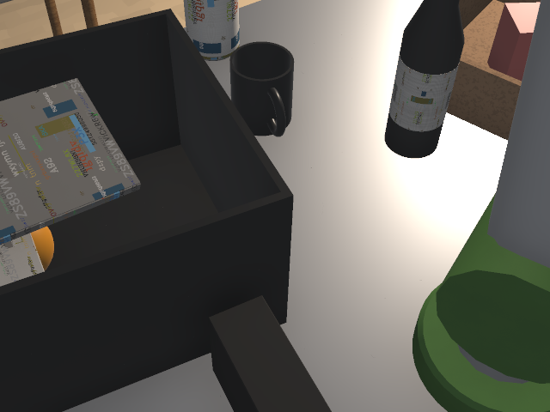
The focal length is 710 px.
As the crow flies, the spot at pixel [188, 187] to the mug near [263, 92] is 5.1 inches.
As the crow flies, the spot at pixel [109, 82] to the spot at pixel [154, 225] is 5.7 inches.
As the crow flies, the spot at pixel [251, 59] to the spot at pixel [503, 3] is 16.0 inches.
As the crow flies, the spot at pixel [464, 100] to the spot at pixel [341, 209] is 8.1 inches.
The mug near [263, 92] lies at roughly 29.6 inches from the camera.
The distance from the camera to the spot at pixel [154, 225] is 27.8 inches.
